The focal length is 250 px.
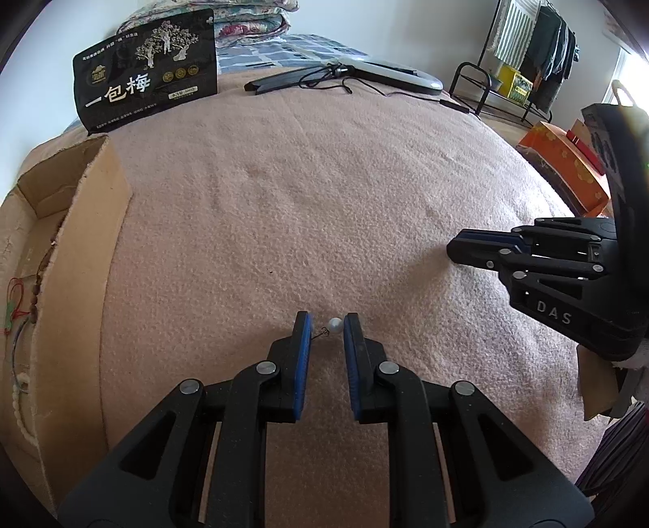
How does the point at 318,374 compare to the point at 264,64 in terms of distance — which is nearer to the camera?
the point at 318,374

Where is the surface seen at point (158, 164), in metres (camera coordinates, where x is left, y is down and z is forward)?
(0.161, -0.088, 0.190)

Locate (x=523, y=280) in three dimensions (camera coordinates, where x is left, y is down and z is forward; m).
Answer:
(-0.096, 0.012, 0.093)

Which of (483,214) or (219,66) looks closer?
(483,214)

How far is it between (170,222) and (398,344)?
169 mm

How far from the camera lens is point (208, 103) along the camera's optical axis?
0.28 m

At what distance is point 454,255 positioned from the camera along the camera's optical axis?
0.16 metres

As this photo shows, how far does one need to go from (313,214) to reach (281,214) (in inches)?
0.88

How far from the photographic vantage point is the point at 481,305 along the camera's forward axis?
5.68 inches

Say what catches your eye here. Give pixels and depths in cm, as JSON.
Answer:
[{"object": "pearl earring", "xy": [335, 325], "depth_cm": 12.4}, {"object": "pink bed blanket", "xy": [325, 195], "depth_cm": 18.3}]

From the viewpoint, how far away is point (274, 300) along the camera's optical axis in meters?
0.13

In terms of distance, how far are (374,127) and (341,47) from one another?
849 millimetres

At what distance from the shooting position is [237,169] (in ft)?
0.63

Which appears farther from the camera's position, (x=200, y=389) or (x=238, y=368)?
(x=238, y=368)

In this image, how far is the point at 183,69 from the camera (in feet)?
0.78

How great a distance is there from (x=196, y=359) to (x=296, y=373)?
0.06 metres

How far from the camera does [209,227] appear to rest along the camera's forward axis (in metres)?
0.15

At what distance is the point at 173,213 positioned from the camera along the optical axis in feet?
0.52
